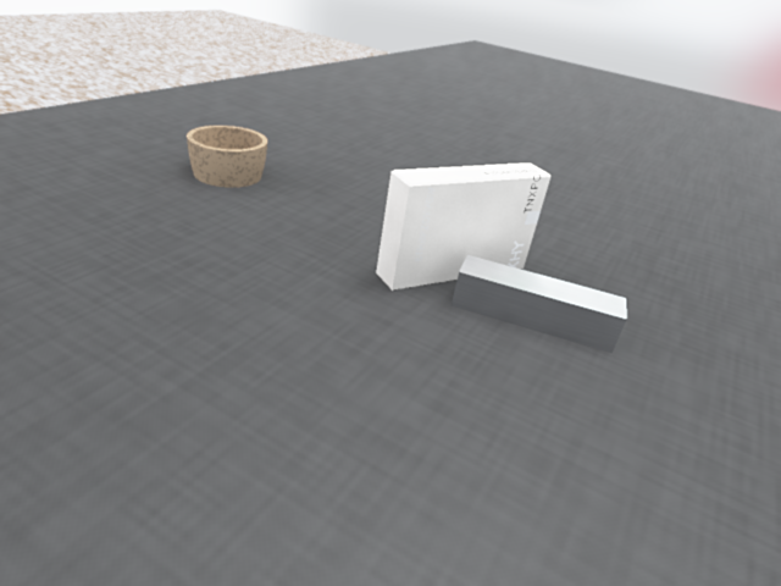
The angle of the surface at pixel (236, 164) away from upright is 6 degrees.
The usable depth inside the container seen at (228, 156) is 17 millimeters.
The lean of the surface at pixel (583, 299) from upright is 89 degrees.
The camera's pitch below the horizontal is 31 degrees.
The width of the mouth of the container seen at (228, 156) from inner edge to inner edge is 38 millimeters.
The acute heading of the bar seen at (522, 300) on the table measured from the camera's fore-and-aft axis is 77 degrees.
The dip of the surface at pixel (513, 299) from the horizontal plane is 90 degrees.
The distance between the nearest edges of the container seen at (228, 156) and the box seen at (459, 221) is 109 millimeters.
